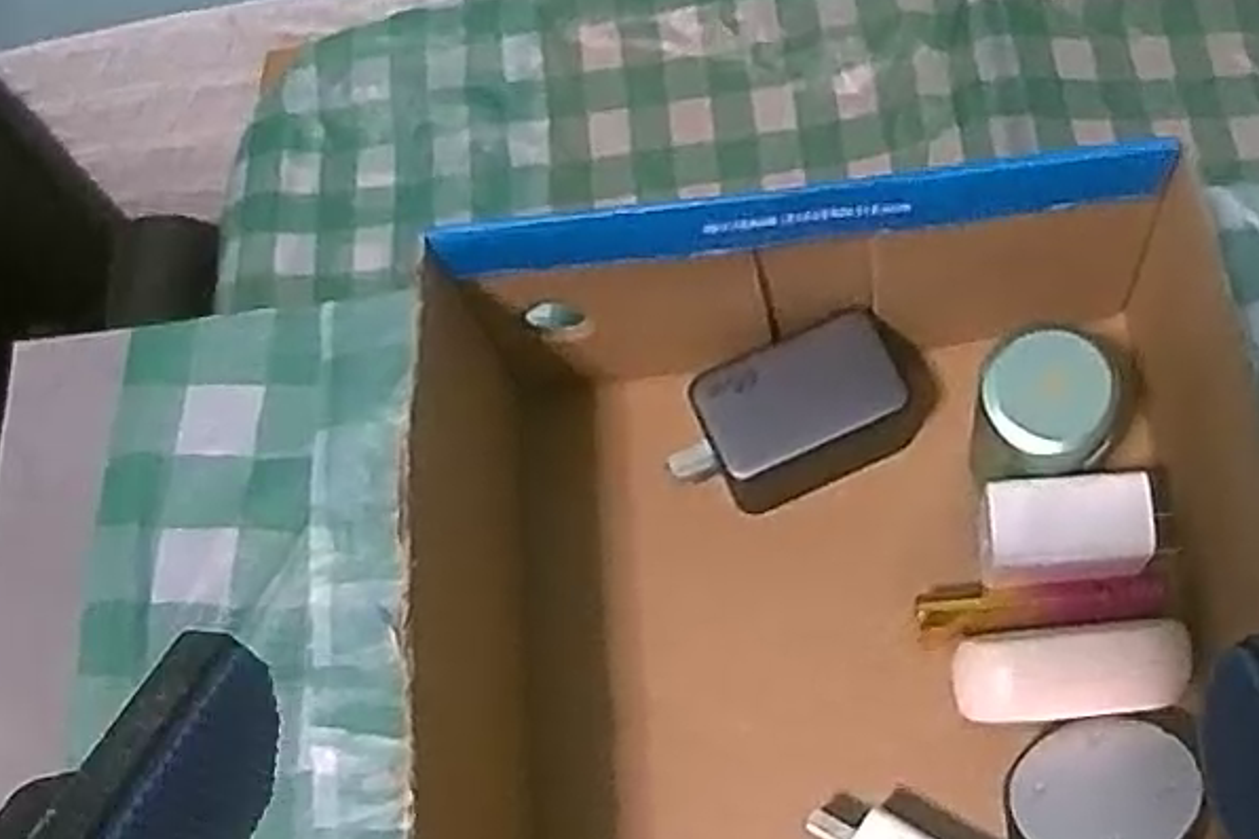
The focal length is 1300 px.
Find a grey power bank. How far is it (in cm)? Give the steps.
Pixel: (807, 436)
Edge pixels: (708, 454), (920, 357)
Apparent size = √((920 − 708)² + (454 − 357)²) = 233 px
True size ≈ 7.4 cm
Depth = focal length × true size / apparent size = 1300 × 7.4 / 233 = 41.3 cm
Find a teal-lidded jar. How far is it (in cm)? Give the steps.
Pixel: (1055, 398)
Edge pixels: (979, 399), (1126, 399)
Apparent size = 1126 − 979 = 147 px
True size ≈ 4.5 cm
Depth = focal length × true size / apparent size = 1300 × 4.5 / 147 = 39.8 cm
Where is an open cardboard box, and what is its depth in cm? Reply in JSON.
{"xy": [531, 761], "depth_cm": 39.9}
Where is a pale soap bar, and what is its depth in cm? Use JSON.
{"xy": [1069, 677], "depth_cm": 35.3}
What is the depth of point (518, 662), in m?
0.40
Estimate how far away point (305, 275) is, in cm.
89.6
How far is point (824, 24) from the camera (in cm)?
92.5
